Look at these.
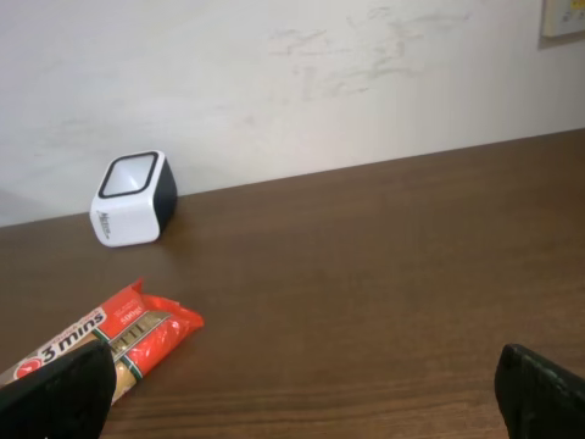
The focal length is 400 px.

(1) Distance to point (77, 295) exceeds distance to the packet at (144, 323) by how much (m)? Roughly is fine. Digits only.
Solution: 0.12
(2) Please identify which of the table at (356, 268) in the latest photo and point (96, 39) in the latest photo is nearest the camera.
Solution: table at (356, 268) in the latest photo
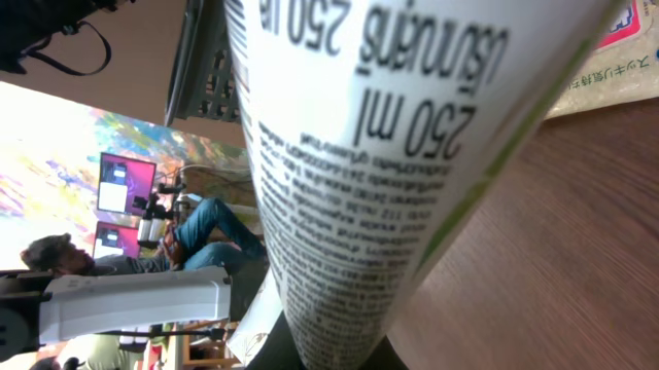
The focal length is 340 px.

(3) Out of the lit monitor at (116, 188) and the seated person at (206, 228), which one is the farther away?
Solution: lit monitor
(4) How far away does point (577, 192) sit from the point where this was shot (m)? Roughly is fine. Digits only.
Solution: 0.26
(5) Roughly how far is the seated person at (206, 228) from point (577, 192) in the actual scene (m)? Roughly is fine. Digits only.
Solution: 1.91
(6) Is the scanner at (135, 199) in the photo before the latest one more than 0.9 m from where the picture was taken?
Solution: no
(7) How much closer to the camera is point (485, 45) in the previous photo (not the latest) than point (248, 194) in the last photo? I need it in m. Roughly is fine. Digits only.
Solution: 1.93
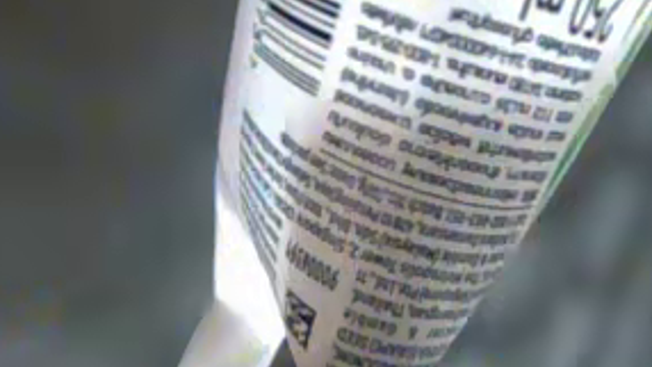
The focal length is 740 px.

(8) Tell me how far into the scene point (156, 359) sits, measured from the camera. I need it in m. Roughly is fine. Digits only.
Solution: 0.18
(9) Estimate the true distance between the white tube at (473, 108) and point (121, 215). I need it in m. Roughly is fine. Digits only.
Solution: 0.13
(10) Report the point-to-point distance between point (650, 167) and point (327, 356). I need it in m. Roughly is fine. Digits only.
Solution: 0.13
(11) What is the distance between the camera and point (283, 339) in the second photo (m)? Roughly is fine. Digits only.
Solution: 0.06
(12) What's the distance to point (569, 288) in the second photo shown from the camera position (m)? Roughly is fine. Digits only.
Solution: 0.25
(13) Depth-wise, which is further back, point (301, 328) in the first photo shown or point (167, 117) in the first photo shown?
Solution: point (167, 117) in the first photo shown
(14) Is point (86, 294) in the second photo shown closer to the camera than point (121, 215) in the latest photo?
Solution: no
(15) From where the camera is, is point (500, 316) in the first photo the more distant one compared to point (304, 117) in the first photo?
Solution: no
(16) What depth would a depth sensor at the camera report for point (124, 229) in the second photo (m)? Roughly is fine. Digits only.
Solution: 2.40
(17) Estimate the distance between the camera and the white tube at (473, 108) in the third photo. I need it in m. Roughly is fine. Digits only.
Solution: 0.06
